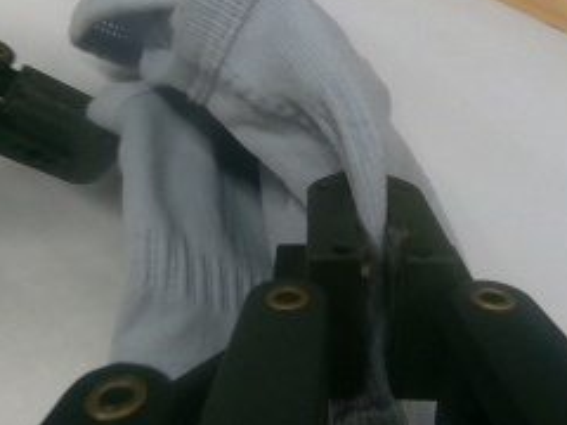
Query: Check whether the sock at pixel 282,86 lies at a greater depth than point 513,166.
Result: no
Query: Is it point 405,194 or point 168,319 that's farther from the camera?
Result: point 168,319
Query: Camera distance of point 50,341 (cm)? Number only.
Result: 20.4
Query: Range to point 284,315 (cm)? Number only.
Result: 6.9
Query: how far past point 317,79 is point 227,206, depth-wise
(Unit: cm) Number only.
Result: 5.4
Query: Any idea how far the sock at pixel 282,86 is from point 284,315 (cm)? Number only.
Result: 9.2
